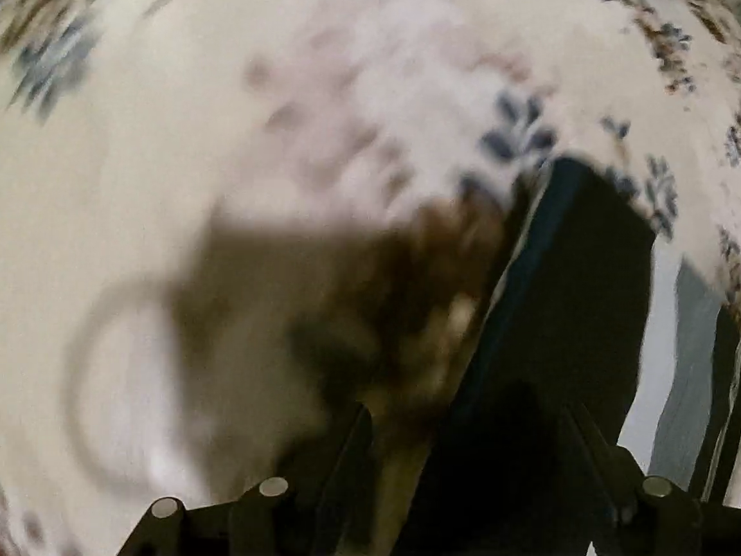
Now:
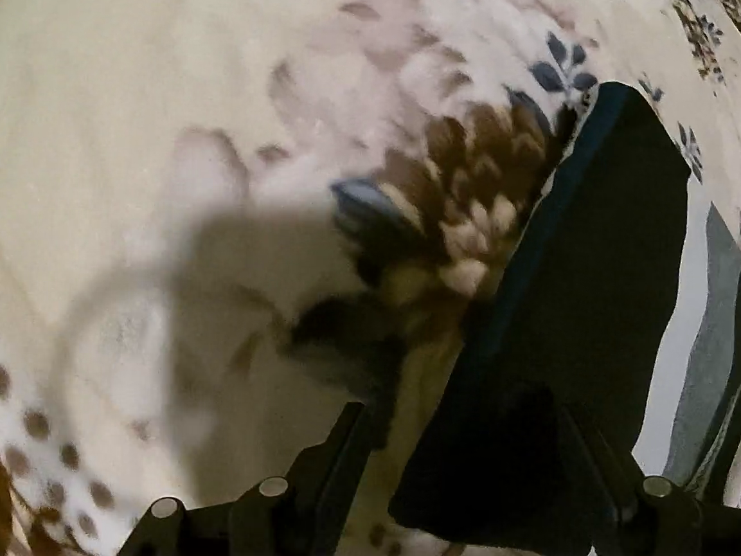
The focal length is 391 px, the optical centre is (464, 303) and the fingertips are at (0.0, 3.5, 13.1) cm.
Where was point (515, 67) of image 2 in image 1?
[463, 147]
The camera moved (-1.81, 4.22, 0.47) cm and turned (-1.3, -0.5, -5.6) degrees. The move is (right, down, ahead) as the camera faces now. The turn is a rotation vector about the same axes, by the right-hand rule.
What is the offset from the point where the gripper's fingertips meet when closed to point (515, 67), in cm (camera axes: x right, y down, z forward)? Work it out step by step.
Same point in image 1: (463, 147)
Lens distortion: too large to triangulate
Depth ≈ 17.8 cm
Right of the camera ≈ 2.7 cm
Down from the camera ≈ -12.4 cm
Offset = (right, down, depth) − fingertips = (2.7, -12.4, 17.8) − (0.0, 3.5, 13.1) = (2.7, -15.9, 4.7) cm
Would the fingertips close on that exact spot? no
